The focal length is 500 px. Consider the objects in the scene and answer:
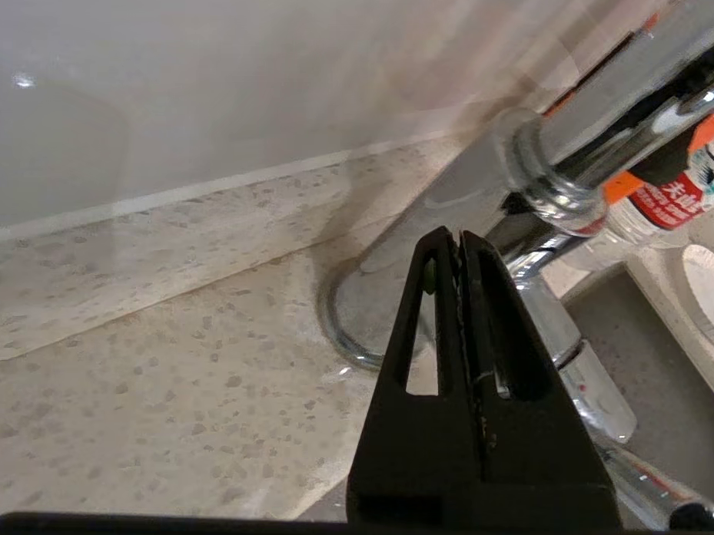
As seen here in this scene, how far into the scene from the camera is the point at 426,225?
160 millimetres

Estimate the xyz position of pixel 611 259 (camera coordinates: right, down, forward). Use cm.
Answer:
(16.5, -0.5, 30.4)

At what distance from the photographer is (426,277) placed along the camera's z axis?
12.3 centimetres

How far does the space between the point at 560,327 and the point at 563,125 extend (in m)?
0.066

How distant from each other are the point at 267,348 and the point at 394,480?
0.449 feet

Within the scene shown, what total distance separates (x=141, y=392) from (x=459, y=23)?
163mm

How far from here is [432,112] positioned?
0.206 m

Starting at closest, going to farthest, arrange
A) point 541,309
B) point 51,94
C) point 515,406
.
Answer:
point 515,406
point 51,94
point 541,309

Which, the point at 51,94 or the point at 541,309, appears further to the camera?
the point at 541,309

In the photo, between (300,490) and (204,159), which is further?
(300,490)

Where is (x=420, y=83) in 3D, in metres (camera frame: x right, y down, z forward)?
(0.023, -0.068, 0.180)

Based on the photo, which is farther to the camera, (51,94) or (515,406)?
(51,94)

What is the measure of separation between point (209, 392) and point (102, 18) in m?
0.125

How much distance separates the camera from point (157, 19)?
10.1cm

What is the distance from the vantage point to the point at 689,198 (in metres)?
0.246

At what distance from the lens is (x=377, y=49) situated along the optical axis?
0.486 ft

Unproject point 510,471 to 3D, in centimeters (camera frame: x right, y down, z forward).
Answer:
(2.2, 2.9, 6.7)

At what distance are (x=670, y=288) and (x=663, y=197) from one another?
0.164 m

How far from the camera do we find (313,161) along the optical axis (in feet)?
0.602

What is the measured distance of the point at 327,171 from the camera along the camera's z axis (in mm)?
190

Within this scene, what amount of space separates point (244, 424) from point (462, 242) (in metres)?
0.107

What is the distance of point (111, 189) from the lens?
5.33 inches

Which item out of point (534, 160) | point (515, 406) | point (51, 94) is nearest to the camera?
point (515, 406)
